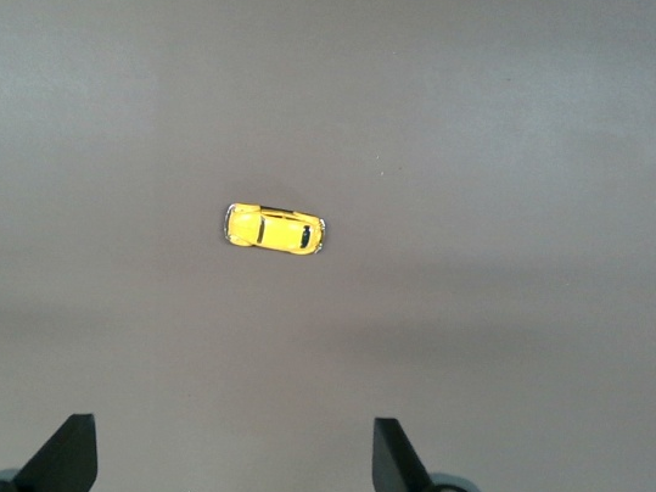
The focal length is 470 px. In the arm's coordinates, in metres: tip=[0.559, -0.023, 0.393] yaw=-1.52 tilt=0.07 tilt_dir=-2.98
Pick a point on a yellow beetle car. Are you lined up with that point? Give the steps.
Yellow beetle car: pixel (251, 224)
Going straight down, the gripper lands at: (254, 244)
Error right in the picture ≈ -0.003 m
Error up in the picture ≈ 0.027 m
Picture right, in the arm's axes = (cos(yaw), sin(yaw)) = (cos(-1.52), sin(-1.52)) = (0.051, -0.999)
Picture up, in the arm's axes = (-sin(yaw), cos(yaw)) = (0.999, 0.051)
Move = error right × picture right + error up × picture up = -0.003 × (0.051, -0.999) + 0.027 × (0.999, 0.051) = (0.027, 0.004) m
Goal = tip + move = (0.559, -0.023) + (0.027, 0.004) = (0.586, -0.019) m
Distance to move = √(0.027² + 0.004²) = 0.027 m
Lined up (within 0.02 m)? 0.027 ≥ 0.02, so no
